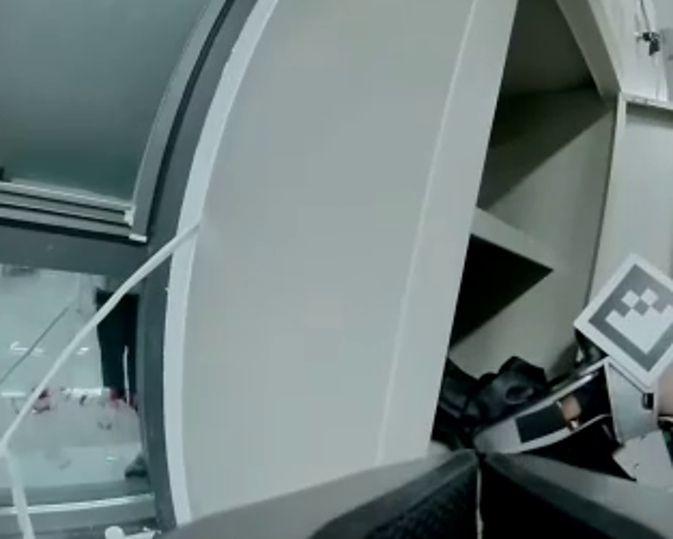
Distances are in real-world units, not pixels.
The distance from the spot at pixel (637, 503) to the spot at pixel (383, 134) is 15.0 centimeters.
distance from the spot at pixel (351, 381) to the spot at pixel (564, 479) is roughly 8.6 centimeters
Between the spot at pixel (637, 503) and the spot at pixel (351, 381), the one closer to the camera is the spot at pixel (637, 503).
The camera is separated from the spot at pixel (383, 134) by 13.1 centimeters.
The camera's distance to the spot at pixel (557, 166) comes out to 33.2 centimeters.
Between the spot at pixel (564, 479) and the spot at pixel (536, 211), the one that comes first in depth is the spot at pixel (564, 479).
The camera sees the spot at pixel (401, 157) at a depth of 12.4 centimeters.
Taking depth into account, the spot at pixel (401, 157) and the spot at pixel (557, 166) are 33.2 centimeters apart.
